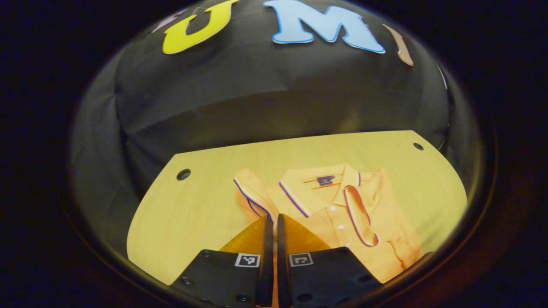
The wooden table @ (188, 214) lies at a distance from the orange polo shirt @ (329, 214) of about 29.4 centimeters.
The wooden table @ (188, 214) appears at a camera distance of 24.0 centimeters.
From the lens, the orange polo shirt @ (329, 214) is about 20.7 centimeters away.
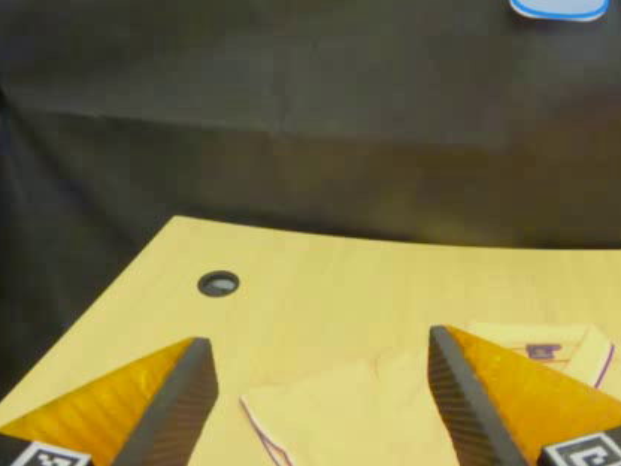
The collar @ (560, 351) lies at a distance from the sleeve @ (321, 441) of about 29.3 centimeters.
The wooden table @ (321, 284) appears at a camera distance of 66.5 centimeters.
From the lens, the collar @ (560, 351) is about 50.1 centimeters away.
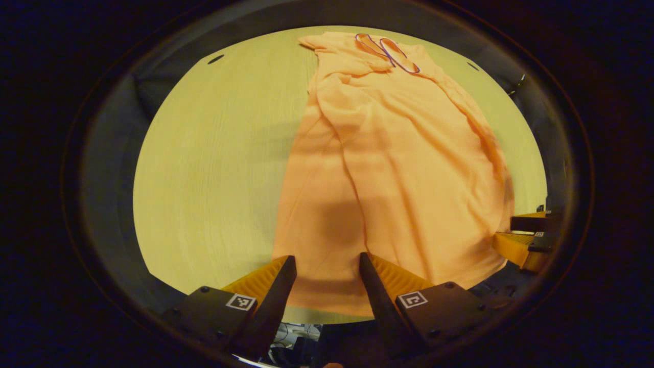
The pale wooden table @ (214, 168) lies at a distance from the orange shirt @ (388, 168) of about 19.4 centimeters.
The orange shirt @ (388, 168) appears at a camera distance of 15.0 centimeters.
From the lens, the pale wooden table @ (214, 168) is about 16.0 centimeters away.
